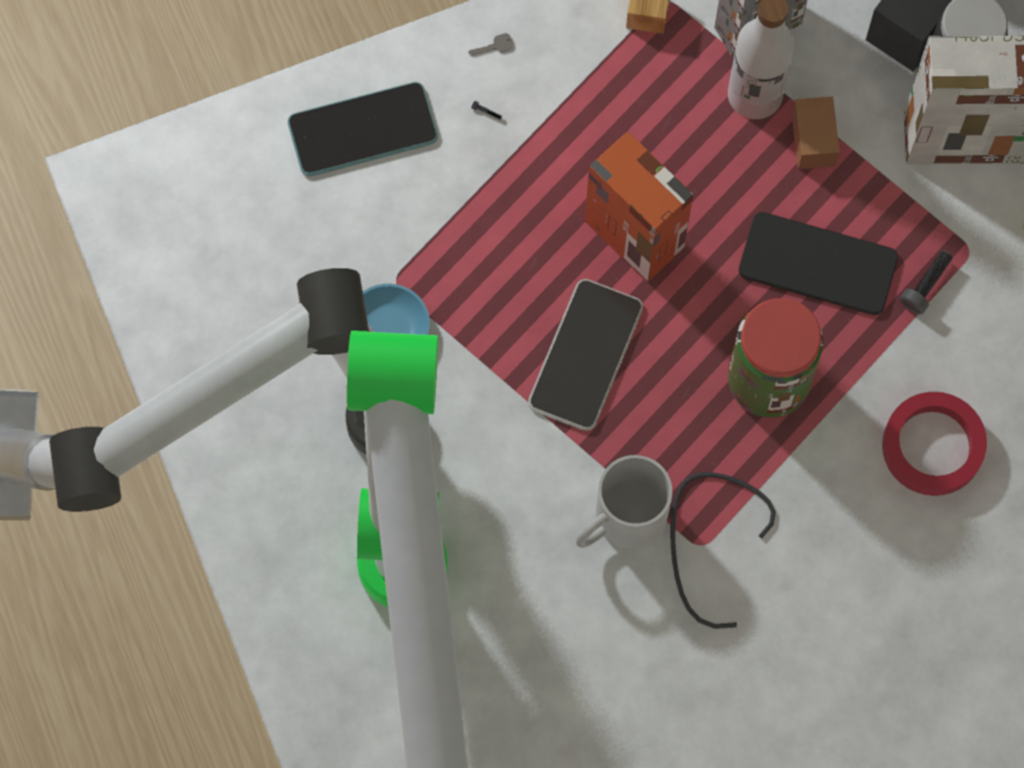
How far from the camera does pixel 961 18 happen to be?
133.59 inches

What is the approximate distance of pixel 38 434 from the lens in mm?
3091

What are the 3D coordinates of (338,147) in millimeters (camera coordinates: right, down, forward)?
(-187, -255, 3478)

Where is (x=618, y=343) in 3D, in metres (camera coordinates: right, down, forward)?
(0.113, -0.043, 3.415)

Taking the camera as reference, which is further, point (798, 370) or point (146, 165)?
point (146, 165)

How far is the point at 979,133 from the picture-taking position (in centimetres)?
339.9

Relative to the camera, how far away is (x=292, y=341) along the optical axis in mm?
2995

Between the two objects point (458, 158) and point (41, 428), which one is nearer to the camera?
point (458, 158)

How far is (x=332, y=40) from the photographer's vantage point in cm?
451.0

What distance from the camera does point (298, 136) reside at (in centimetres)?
348.1

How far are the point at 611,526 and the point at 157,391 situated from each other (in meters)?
0.507

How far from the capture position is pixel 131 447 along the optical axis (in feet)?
9.863

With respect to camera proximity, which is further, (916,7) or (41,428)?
(41,428)

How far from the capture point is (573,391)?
3399 millimetres

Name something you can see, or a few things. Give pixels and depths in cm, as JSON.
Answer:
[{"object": "key", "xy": [497, 45], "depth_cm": 351.8}, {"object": "box", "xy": [637, 206], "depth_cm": 329.0}]

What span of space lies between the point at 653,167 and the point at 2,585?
1.366 m

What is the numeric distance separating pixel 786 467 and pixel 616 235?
30.3 centimetres

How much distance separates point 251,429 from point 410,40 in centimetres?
47.2
